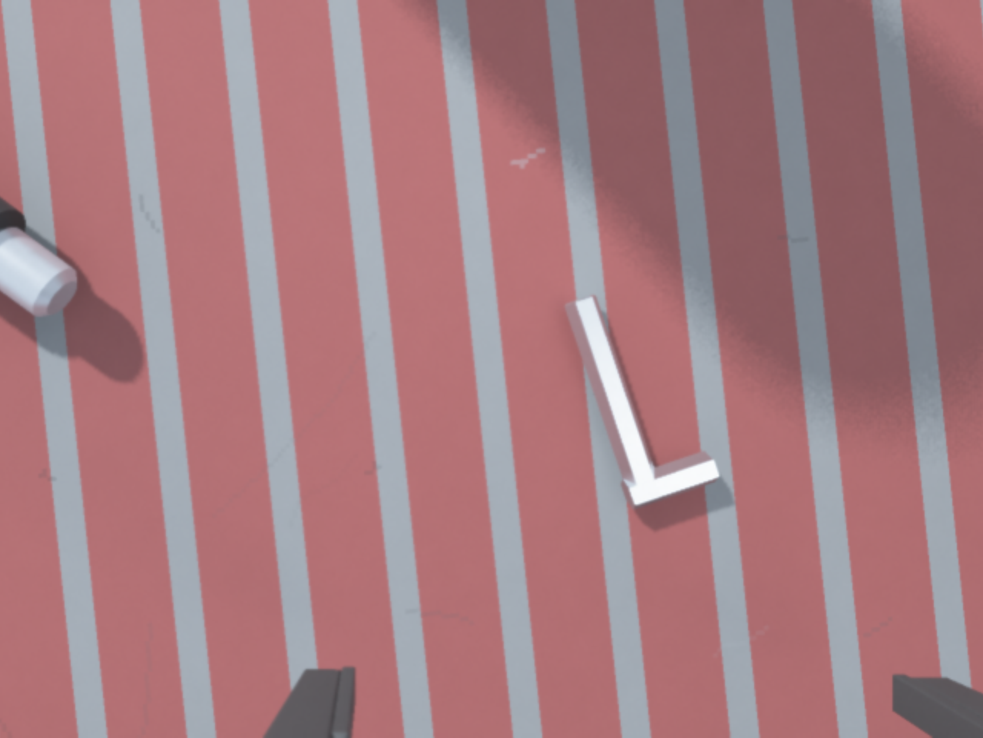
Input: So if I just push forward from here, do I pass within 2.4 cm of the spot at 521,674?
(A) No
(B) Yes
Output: (B) Yes
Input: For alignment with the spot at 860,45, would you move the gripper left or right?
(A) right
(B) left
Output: (A) right
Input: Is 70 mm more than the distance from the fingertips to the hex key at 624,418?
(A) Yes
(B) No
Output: (A) Yes
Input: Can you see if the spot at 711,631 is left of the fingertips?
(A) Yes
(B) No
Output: (B) No
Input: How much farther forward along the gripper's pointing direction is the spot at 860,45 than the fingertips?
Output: 19 mm
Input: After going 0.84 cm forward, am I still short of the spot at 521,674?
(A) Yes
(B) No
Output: (A) Yes
